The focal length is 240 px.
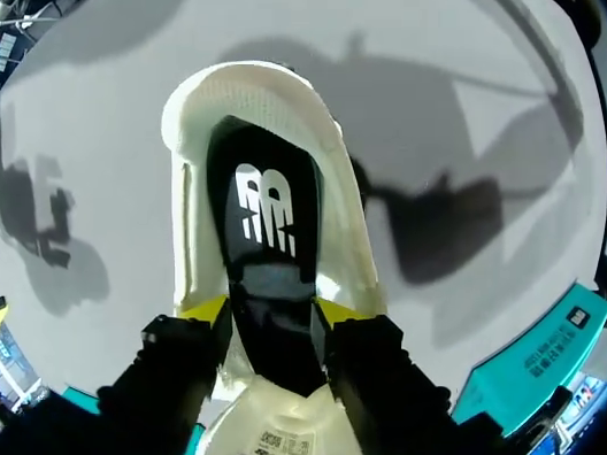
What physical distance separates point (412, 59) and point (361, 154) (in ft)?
0.32

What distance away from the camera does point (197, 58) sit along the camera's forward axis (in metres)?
0.14

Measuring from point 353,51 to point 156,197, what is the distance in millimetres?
194

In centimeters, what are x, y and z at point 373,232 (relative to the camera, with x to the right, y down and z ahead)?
(5.5, 0.4, 18.6)

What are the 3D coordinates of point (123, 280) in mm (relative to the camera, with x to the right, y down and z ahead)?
(-173, 56, 186)

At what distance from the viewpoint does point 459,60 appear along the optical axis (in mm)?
149

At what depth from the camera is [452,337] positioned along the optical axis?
0.743 feet

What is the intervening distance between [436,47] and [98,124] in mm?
313

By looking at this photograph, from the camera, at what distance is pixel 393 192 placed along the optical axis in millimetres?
179

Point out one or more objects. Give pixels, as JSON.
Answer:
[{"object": "black insole", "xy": [262, 210]}, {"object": "white tongue", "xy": [269, 447]}]

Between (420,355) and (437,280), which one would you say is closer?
(437,280)

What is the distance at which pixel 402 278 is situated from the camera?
0.20m

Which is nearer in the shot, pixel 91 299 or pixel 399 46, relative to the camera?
pixel 399 46

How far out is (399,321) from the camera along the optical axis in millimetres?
211

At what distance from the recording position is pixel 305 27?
140 mm

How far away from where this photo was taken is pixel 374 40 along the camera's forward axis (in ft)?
0.48

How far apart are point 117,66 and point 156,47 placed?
45mm

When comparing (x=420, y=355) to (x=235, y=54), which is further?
(x=420, y=355)
